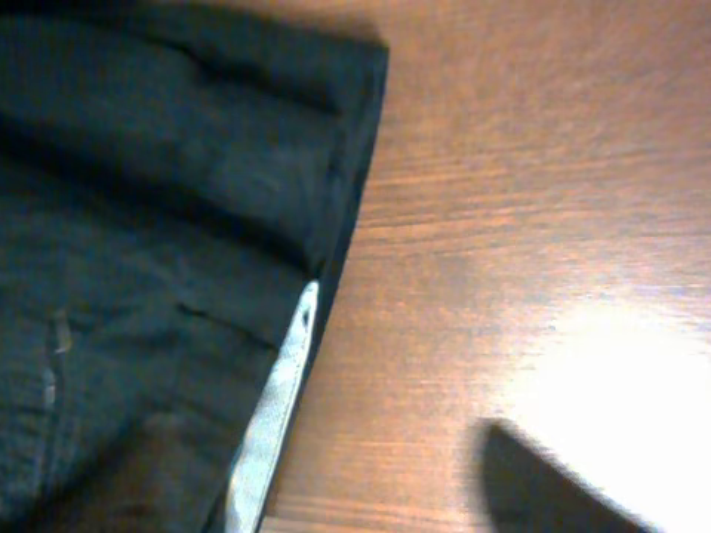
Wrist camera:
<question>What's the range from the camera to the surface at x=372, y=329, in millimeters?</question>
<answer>233 mm</answer>
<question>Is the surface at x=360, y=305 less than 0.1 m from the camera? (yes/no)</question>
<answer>no</answer>
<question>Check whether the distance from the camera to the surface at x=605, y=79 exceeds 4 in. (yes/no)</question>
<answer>yes</answer>
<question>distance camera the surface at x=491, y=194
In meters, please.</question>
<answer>0.208 m</answer>
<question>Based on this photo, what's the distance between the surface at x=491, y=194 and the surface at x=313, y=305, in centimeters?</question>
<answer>9.4 cm</answer>
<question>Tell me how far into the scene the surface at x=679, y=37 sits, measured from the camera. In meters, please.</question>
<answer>0.183 m</answer>
